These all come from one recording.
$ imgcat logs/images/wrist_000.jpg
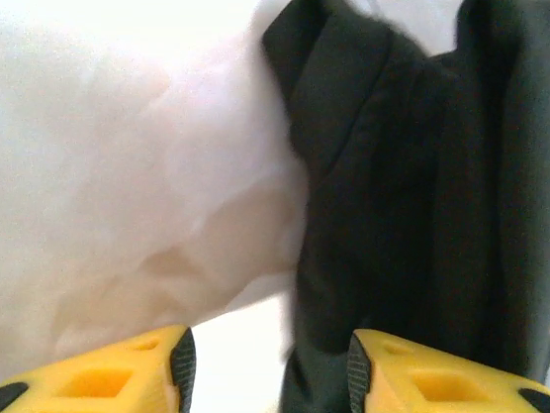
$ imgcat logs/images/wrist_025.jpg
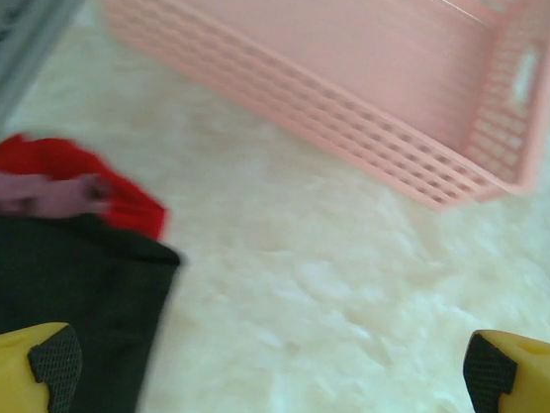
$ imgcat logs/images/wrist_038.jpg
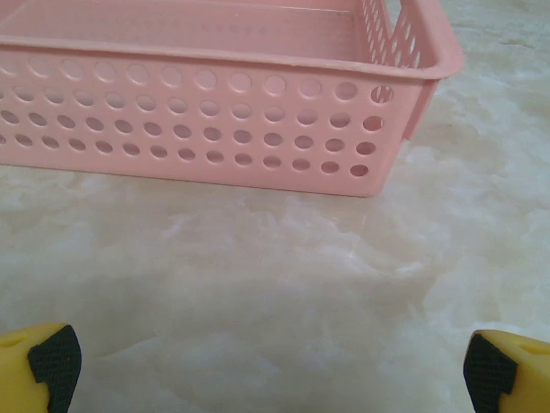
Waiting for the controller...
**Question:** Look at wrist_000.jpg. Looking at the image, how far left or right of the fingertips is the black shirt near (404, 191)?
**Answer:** Right by 3.2 centimeters.

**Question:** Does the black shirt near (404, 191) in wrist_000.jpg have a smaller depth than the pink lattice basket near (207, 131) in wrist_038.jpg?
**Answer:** Yes.

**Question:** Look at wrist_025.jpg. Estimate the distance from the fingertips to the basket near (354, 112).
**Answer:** Around 20.0 centimeters.

